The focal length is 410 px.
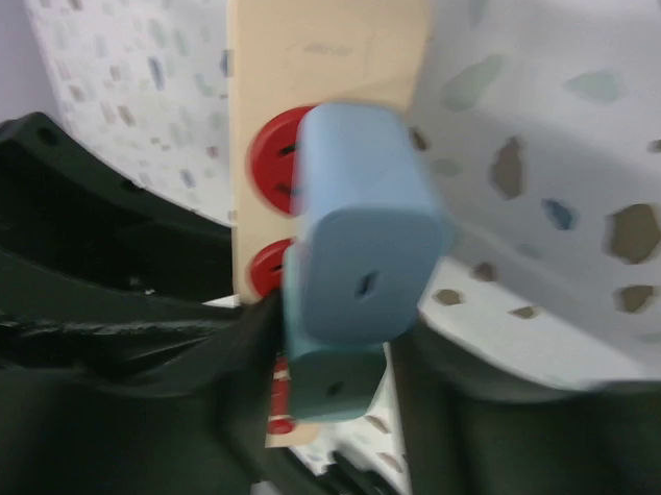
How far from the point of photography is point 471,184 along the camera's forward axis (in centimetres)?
14.6

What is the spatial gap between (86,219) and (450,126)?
0.14 meters

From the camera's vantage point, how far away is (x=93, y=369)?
146mm

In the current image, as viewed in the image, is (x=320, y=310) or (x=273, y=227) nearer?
(x=320, y=310)

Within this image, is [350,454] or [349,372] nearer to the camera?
[349,372]

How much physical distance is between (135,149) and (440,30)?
31.0 cm

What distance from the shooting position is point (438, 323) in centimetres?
18.4

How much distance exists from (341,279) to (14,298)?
0.319ft

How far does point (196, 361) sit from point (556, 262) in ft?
0.38

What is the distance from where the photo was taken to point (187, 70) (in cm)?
24.9

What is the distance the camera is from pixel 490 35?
4.80 inches

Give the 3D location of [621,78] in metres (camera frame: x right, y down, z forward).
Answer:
(0.075, -0.043, 0.104)

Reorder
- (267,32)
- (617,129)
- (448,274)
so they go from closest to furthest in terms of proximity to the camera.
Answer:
1. (267,32)
2. (617,129)
3. (448,274)

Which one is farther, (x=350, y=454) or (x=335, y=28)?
(x=350, y=454)

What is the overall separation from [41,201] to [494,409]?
17.0cm

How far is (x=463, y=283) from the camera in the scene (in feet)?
0.54

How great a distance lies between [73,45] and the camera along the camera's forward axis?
367 millimetres

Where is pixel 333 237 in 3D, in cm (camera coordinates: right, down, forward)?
(0.0, -0.2, 7.4)

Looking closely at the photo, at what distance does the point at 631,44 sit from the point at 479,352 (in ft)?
0.40

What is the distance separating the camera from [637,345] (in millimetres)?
126

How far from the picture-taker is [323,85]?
0.312 feet

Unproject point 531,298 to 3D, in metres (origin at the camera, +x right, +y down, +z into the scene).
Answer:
(0.073, 0.019, 0.146)

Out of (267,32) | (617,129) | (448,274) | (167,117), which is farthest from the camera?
(167,117)
